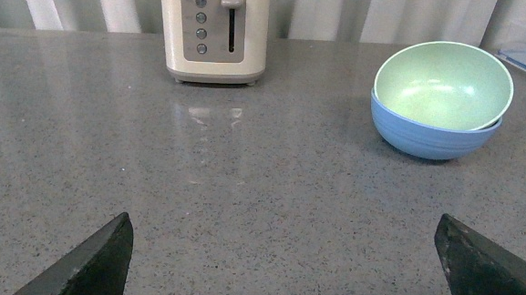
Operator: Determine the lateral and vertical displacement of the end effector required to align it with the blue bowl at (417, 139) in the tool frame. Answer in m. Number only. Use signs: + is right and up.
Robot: (0.165, -0.105)
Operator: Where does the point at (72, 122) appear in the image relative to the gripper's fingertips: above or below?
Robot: above
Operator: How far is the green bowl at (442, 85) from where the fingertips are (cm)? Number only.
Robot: 41.5
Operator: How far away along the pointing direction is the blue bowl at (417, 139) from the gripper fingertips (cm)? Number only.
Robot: 24.5
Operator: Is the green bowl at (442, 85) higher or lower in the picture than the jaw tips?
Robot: higher
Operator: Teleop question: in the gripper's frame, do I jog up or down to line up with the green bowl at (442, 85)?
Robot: down
